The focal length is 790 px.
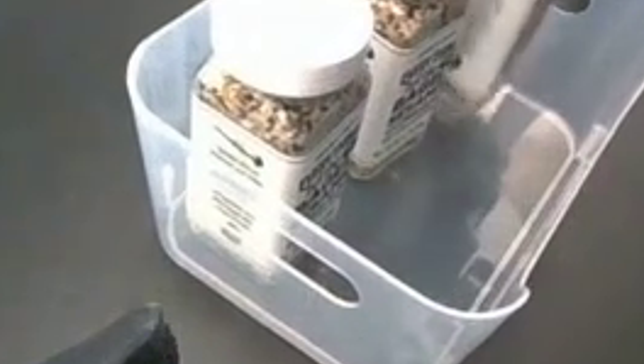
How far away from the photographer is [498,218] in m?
0.348

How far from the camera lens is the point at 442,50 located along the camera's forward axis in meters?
0.305

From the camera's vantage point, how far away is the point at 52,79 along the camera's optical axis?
355 millimetres

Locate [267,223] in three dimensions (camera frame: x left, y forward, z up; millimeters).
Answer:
(16, 246, -13)

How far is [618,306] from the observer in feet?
1.087

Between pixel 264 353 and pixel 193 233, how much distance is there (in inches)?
2.05

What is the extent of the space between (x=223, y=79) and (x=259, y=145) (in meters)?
0.022

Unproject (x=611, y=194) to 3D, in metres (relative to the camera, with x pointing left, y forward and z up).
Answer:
(-0.140, 0.372, -0.006)

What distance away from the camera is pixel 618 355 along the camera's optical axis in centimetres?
31.6

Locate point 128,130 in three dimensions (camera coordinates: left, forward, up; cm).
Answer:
(8.2, 34.6, 2.1)

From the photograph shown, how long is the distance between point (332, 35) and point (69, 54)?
18.2 centimetres

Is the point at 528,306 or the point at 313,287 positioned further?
the point at 528,306

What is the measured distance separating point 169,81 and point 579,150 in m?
0.209

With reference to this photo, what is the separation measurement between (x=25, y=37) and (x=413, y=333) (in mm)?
236

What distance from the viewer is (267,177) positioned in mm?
248

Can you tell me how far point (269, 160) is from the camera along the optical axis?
24.2 cm

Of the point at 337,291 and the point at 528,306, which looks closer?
the point at 337,291

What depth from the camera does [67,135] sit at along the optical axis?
1.108ft

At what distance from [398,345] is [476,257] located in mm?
101

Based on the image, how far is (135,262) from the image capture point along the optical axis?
30.6 cm
